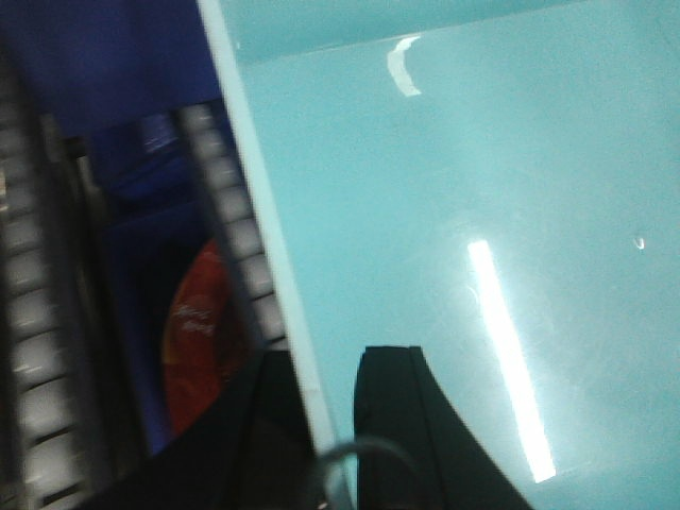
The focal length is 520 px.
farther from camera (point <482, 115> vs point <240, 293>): point <240, 293>
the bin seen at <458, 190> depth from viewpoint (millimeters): 218
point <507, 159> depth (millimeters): 224
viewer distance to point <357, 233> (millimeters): 211
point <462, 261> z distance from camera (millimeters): 210
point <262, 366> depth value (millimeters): 105
